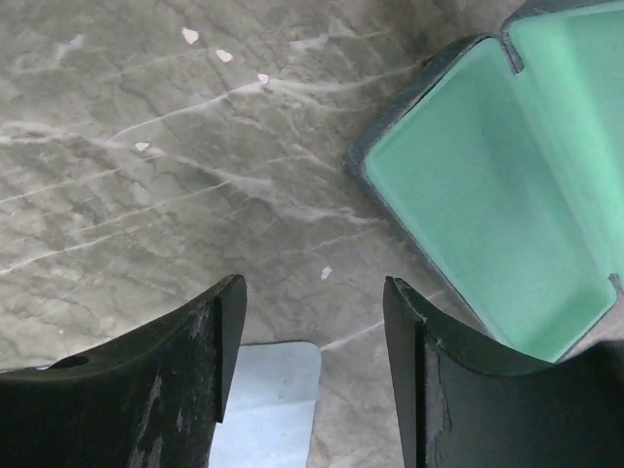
Okay, the spot at (319, 140) versus the spot at (453, 213): which one's closer to the camera?
The spot at (319, 140)

Okay, the spot at (117, 147) versus the spot at (480, 235): which one's closer to the camera?
The spot at (117, 147)

Okay, the spot at (438, 335) versus the spot at (193, 33): which one's closer to the camera?
The spot at (438, 335)

